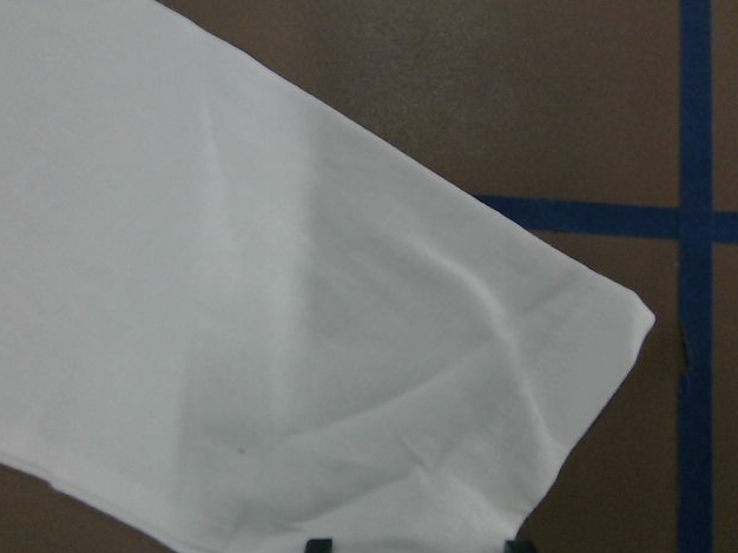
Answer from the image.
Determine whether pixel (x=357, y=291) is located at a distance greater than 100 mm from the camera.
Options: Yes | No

Yes

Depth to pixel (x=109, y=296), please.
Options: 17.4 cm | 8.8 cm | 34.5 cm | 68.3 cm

17.4 cm

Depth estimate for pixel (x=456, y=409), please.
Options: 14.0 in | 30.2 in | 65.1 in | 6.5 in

6.5 in

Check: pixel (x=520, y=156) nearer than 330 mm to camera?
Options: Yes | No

Yes

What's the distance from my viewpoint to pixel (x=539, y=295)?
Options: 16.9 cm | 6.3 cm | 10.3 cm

16.9 cm

